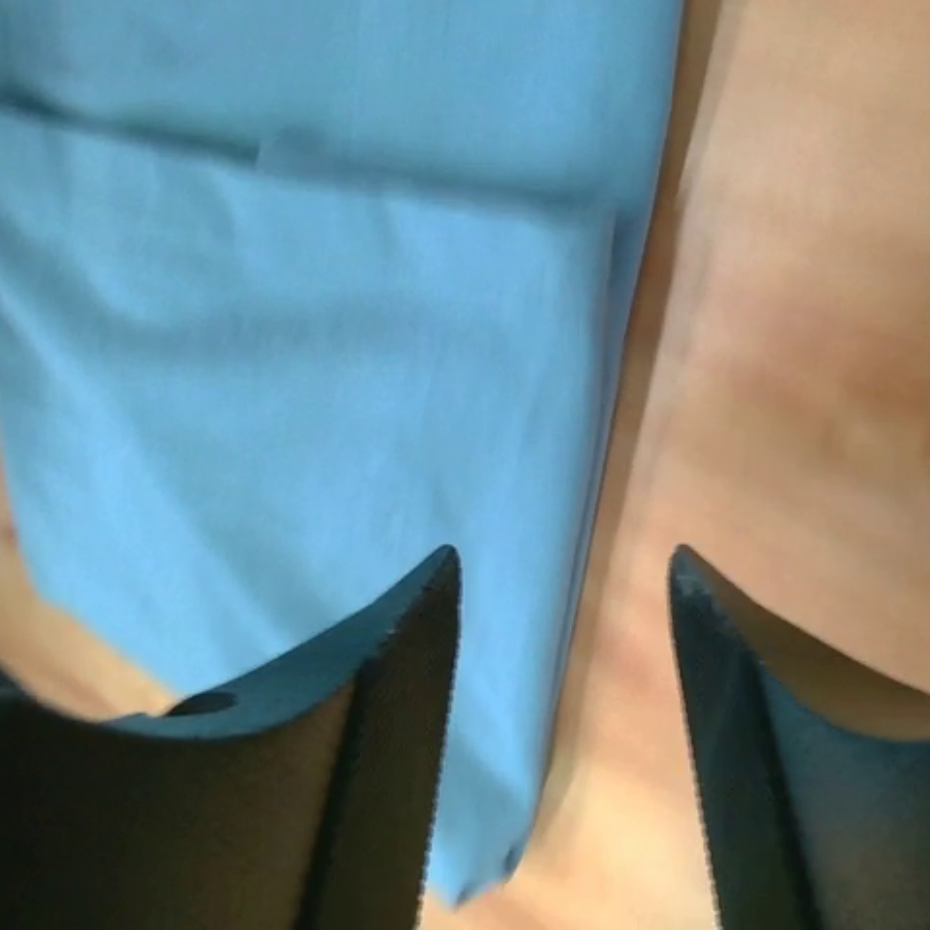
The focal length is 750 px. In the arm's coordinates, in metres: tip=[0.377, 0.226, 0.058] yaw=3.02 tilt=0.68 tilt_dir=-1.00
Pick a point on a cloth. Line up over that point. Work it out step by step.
Cloth: at (289, 369)
Spot straight below the gripper: (650, 488)
Gap right in the image ≈ -0.105 m
Gap up in the image ≈ 0.021 m
Image right, in the arm's axes = (cos(yaw), sin(yaw)) = (cos(3.02), sin(3.02)) = (-0.993, 0.121)
Image up, in the arm's axes = (-sin(yaw), cos(yaw)) = (-0.121, -0.993)
Move = gap right × image right + gap up × image up = -0.105 × (-0.993, 0.121) + 0.021 × (-0.121, -0.993) = (0.102, -0.034) m
Goal = tip + move = (0.377, 0.226) + (0.102, -0.034) = (0.479, 0.192) m
Distance to move = √(0.102² + (-0.034)²) = 0.108 m
Lined up already (within 0.02 m)? 0.108 ≥ 0.02, so no
